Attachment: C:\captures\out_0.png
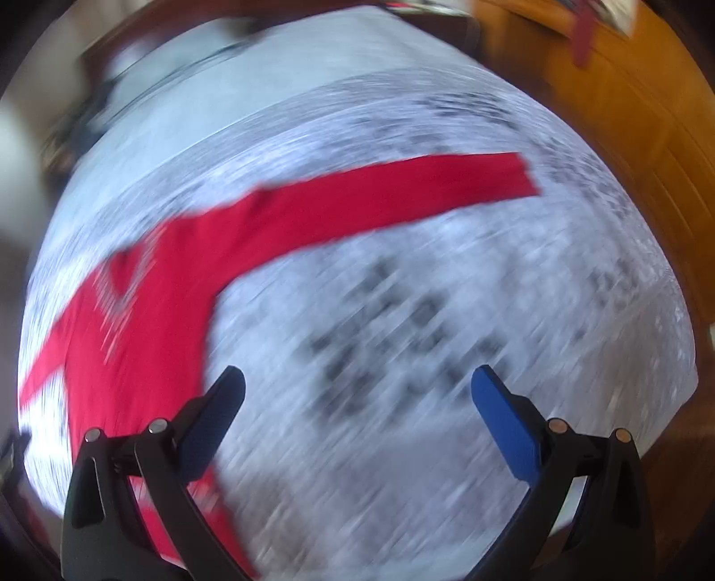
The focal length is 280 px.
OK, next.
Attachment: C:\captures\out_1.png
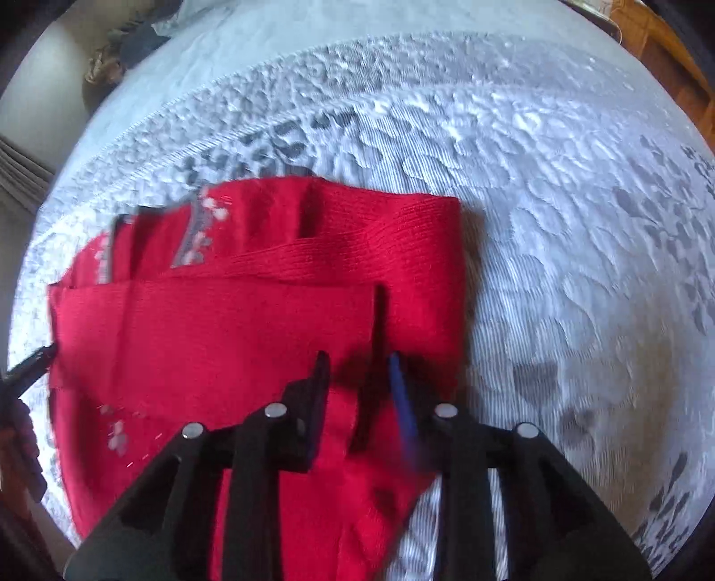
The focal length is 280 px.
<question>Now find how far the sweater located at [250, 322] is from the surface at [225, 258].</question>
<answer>5.5 cm.</answer>
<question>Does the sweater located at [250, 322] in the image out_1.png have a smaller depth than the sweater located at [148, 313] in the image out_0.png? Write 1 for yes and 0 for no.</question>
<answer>1</answer>
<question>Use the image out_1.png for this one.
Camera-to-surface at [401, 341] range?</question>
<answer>12.5 cm.</answer>
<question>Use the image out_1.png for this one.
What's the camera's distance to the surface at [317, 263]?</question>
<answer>14.6 cm.</answer>
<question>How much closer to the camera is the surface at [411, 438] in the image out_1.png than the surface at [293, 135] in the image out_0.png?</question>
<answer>34.2 cm.</answer>
